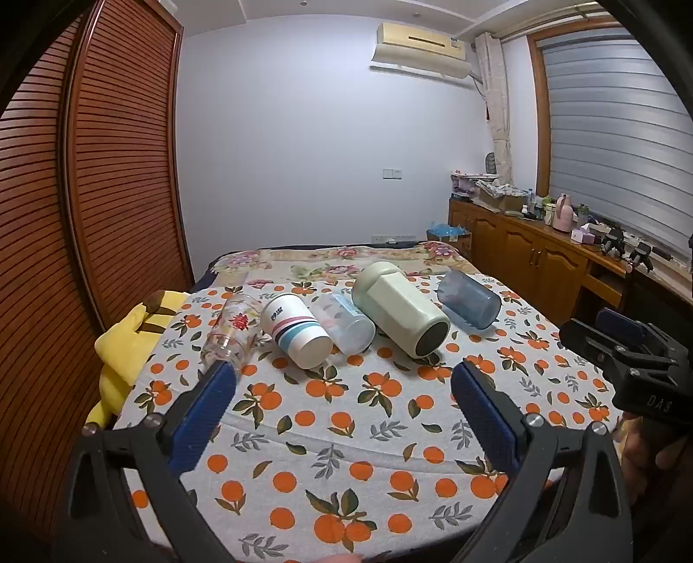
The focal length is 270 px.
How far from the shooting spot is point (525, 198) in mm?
1623

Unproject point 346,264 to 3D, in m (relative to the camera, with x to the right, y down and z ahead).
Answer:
(0.009, -0.118, 1.359)

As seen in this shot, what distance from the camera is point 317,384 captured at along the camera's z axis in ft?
0.969

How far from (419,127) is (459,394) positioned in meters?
2.501

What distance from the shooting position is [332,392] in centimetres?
28.5

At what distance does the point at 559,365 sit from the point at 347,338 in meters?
0.329

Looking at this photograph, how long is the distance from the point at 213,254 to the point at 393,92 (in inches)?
85.89

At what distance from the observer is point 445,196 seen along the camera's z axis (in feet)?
7.652

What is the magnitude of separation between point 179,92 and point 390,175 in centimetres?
209.1

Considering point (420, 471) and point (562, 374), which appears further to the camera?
point (562, 374)

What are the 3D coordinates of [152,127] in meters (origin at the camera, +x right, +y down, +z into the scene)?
(-0.831, -0.691, 0.760)

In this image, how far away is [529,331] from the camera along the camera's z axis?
37.9 centimetres

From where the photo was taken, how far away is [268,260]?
1356 mm

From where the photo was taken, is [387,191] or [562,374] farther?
[387,191]

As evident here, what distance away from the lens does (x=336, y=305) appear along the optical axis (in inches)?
14.01

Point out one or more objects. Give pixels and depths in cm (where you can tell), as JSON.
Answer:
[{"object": "orange-print cloth", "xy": [347, 433], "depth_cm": 23.4}, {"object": "louvred wooden wardrobe", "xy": [87, 195]}, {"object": "frosted clear cup", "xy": [347, 325]}, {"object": "blue tumbler", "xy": [470, 303], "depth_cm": 38.2}, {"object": "big cream mug", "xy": [401, 310], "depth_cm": 33.0}, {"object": "yellow plush toy", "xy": [126, 347], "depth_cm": 41.3}]

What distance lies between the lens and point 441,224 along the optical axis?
220.9 centimetres

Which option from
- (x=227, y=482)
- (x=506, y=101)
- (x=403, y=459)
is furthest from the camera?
(x=506, y=101)
